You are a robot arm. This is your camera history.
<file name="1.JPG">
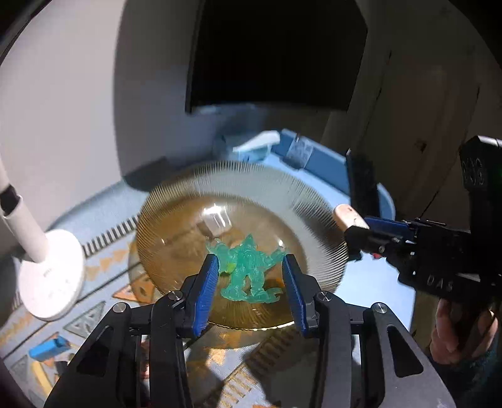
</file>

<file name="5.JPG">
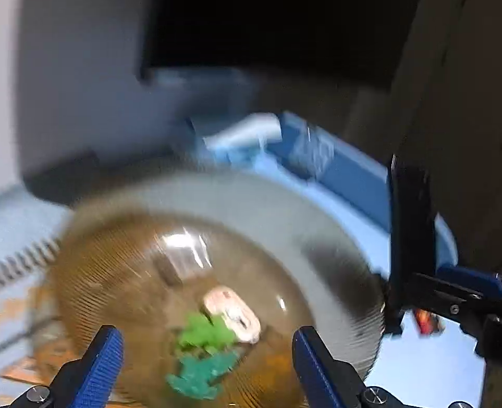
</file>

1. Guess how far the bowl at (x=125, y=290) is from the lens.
254 millimetres
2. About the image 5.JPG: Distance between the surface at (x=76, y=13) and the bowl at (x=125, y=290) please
281 millimetres
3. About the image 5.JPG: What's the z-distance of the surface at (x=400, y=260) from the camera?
295 millimetres
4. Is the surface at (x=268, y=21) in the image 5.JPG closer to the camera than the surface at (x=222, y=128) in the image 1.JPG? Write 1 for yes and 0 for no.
1
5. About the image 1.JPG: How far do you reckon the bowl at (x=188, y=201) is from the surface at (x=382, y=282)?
368 millimetres
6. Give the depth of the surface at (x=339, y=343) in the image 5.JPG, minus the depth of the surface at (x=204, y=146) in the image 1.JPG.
-187 millimetres
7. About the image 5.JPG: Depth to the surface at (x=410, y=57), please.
1520 millimetres
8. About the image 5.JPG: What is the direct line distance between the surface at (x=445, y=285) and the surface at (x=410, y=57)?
1821 millimetres
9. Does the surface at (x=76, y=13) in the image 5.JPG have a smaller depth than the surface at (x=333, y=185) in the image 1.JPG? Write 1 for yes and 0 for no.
1
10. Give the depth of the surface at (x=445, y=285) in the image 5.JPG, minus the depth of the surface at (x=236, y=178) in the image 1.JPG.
-190 millimetres
